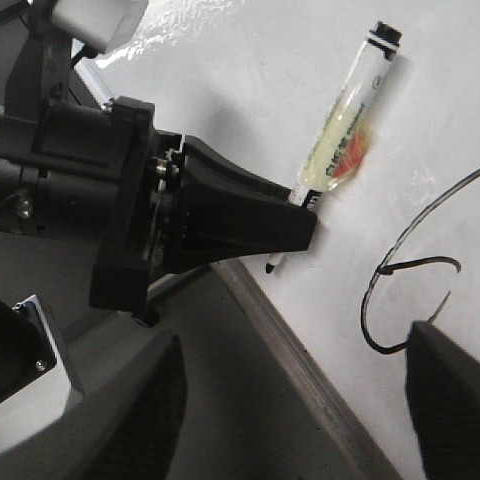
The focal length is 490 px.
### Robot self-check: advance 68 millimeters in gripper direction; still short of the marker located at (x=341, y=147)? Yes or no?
yes

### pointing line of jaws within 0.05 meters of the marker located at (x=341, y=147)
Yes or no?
yes

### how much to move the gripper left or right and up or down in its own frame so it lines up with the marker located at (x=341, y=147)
right: 24 millimeters and up: 24 millimeters

